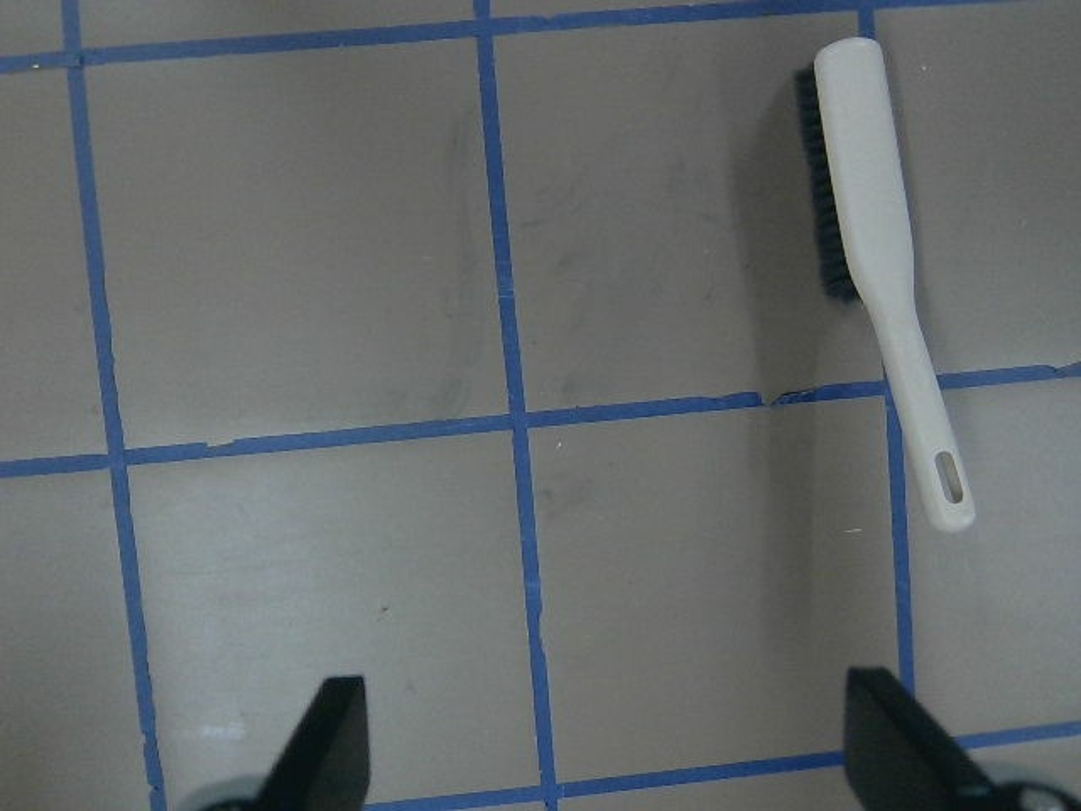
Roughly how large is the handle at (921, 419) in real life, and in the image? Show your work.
Real span: about 12.4 cm
Edges: (888, 311), (956, 531)
Apparent span = sqrt((956 - 888)^2 + (531 - 311)^2) = 230 px
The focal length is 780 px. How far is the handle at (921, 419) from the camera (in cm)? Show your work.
Depth = focal length * real span / apparent span = 780 * 12.4 / 230 = 42.1 cm
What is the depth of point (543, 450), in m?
0.489
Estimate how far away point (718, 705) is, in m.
0.504
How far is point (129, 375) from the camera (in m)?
0.472
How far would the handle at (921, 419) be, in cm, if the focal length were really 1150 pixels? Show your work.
Depth = focal length * real span / apparent span = 1150 * 12.4 / 230 = 62.0 cm
